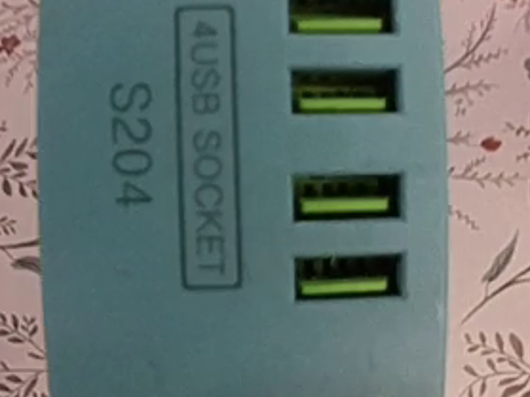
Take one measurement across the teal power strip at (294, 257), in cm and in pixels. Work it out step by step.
True span ≈ 4.7 cm
Opposite edges: (44, 257), (445, 257)
Span in the image = 445 − 44 = 401 px
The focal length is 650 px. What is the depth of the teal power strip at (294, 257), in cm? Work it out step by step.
Depth = focal length × true span ÷ span in the image = 650 × 4.7 ÷ 401 = 7.6 cm
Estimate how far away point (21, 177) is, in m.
0.320
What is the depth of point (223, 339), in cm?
7.2
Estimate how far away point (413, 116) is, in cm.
7.4
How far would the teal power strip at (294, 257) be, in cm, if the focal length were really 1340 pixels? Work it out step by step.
Depth = focal length × true span ÷ span in the image = 1340 × 4.7 ÷ 401 = 15.7 cm
